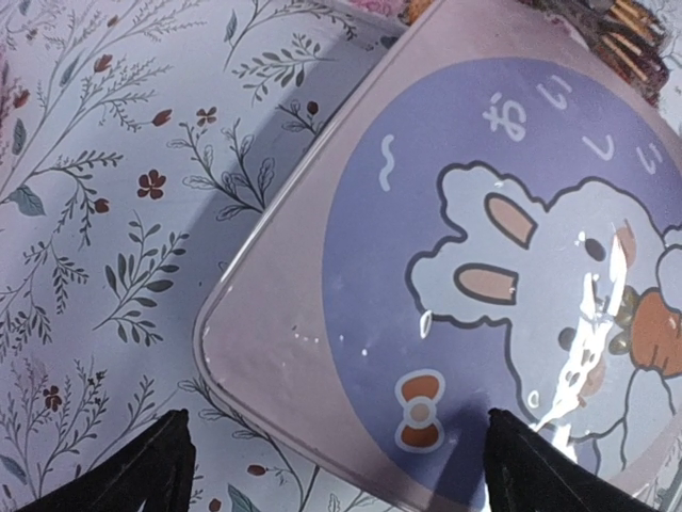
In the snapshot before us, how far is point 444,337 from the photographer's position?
0.096 meters

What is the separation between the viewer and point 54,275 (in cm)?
15.3

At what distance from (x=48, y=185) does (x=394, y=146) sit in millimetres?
194

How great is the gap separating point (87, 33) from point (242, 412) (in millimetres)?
267

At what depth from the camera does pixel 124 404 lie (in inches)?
5.67

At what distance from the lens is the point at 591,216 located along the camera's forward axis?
104mm

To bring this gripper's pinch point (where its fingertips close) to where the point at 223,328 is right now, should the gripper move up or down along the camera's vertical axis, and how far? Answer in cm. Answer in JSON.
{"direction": "up", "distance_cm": 3.1}

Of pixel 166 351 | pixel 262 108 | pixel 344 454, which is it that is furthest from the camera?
pixel 262 108

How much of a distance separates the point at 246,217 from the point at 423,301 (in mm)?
98

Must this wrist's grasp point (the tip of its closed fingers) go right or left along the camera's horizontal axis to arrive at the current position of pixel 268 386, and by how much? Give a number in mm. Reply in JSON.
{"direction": "left", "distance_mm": 19}

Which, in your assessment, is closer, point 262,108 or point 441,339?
point 441,339

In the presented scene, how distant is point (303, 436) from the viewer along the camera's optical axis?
90mm

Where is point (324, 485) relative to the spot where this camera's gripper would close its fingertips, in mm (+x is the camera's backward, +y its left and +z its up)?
(-48, 6, -55)

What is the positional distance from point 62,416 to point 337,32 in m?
0.263

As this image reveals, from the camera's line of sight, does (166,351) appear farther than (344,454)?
Yes

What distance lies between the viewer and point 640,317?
98 mm

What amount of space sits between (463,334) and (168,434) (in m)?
0.084

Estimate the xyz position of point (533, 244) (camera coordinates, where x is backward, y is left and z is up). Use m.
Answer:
(-0.102, -0.061, 0.002)

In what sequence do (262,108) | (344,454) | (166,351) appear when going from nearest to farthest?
(344,454), (166,351), (262,108)

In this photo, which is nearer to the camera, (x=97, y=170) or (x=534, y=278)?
(x=534, y=278)

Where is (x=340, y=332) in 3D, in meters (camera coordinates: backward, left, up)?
(-0.094, -0.001, -0.021)

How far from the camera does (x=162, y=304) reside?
0.154 m

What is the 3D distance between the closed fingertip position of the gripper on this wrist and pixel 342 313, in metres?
0.036

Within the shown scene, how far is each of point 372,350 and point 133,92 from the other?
19.2 cm

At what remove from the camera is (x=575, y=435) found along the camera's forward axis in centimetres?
9.2

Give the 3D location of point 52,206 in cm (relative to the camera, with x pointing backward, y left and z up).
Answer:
(-16.0, 16.0, 2.5)

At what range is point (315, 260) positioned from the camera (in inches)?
3.79
